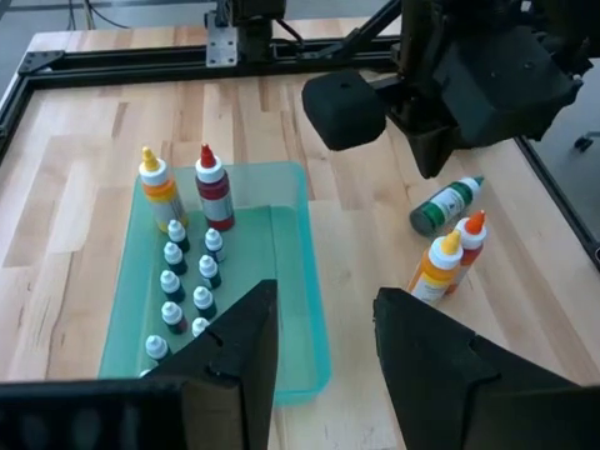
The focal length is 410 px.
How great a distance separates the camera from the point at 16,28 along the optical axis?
2.413 meters

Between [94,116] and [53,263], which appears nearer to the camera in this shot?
[53,263]

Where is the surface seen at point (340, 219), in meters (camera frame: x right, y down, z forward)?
(0.050, -0.007, 0.498)

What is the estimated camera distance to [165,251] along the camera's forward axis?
41.7cm

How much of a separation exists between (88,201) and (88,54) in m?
0.328

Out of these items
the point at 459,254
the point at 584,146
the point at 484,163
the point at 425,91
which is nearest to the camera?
the point at 425,91

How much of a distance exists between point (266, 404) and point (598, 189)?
206.1 centimetres

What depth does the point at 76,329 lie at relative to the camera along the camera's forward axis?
40.5cm

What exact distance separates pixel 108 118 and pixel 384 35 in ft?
1.598

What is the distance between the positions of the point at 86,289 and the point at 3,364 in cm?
10.0

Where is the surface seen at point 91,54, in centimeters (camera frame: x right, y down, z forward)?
(-35.5, -29.1, 68.2)

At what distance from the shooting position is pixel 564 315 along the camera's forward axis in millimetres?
426

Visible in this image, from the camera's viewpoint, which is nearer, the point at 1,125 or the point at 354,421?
the point at 354,421

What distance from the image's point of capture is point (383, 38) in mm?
715

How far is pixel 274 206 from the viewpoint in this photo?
50.8 cm

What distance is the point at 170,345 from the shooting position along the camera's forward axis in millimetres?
398

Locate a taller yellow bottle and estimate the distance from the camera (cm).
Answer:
[155,191], 42.1 cm

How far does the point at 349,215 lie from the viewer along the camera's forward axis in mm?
503
